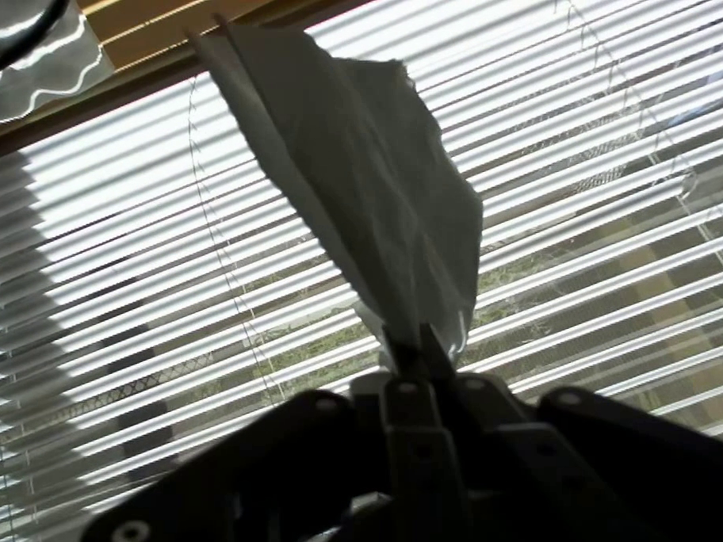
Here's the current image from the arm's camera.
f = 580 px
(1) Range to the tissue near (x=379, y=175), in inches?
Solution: 6.1 in
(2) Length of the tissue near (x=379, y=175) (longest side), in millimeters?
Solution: 99 mm
